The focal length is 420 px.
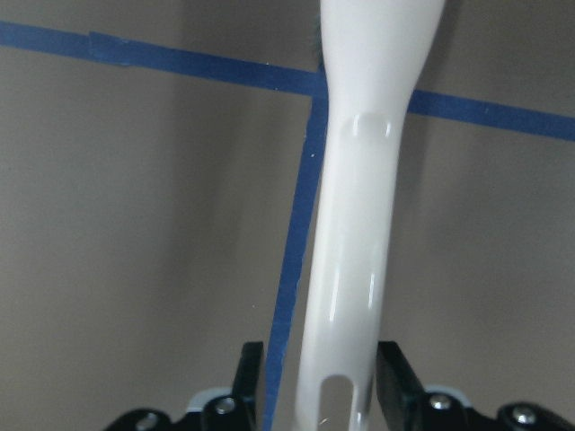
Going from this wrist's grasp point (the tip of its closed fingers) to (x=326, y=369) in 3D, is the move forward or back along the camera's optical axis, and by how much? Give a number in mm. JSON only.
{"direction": "back", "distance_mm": 40}

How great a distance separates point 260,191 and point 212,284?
0.055m

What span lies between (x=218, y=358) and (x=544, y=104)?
0.198 meters

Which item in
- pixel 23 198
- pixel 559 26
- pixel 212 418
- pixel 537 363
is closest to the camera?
pixel 212 418

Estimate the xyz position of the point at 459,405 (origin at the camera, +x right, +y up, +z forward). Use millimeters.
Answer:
(44, -51, 109)

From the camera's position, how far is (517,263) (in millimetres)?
202

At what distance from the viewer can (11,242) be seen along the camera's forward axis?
20.3cm

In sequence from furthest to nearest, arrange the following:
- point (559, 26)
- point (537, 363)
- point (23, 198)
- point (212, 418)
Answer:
point (537, 363), point (23, 198), point (559, 26), point (212, 418)

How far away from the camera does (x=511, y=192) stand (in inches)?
7.50

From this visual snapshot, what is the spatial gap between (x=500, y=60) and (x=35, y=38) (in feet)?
0.642

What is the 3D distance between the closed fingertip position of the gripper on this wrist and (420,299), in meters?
0.074

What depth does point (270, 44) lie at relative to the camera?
0.172 metres

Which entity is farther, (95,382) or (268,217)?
(95,382)

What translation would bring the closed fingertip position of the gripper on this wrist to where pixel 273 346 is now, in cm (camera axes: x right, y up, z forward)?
(-2.1, -1.0, 5.9)

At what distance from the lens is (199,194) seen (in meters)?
0.194

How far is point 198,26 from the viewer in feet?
0.561

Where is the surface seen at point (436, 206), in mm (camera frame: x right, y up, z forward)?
(67, 3, 193)

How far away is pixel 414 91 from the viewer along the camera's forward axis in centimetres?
17.7

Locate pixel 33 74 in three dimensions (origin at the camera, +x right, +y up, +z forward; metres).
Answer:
(-0.112, 0.060, 0.178)

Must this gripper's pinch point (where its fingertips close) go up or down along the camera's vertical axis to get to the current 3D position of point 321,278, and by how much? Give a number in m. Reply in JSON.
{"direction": "up", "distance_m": 0.041}

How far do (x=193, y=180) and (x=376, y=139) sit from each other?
0.336 ft

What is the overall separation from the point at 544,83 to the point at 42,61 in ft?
0.702

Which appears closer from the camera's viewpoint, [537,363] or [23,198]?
[23,198]

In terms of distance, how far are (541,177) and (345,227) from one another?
0.403 feet

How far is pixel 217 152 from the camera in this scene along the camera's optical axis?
18.7 centimetres

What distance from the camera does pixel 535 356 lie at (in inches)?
8.59
